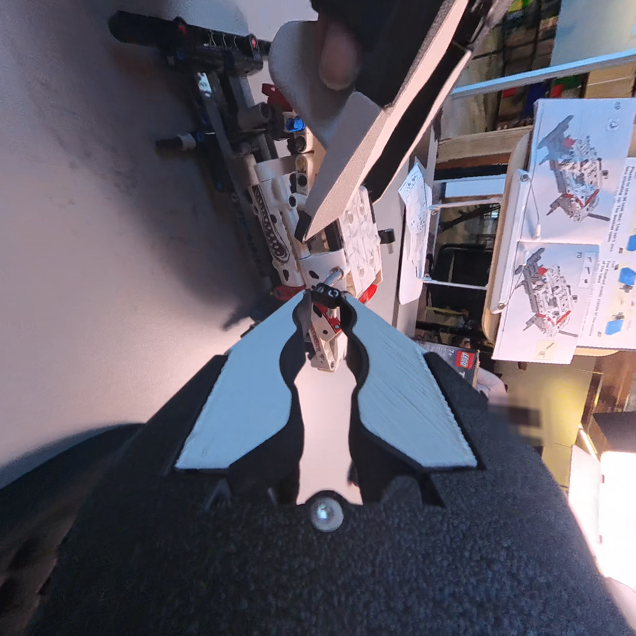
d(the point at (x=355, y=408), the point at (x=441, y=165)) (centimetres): 282
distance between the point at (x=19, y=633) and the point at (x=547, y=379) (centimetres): 436
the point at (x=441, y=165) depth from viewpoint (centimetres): 239
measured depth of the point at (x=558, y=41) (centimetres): 296
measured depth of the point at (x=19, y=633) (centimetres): 12
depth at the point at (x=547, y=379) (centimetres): 336
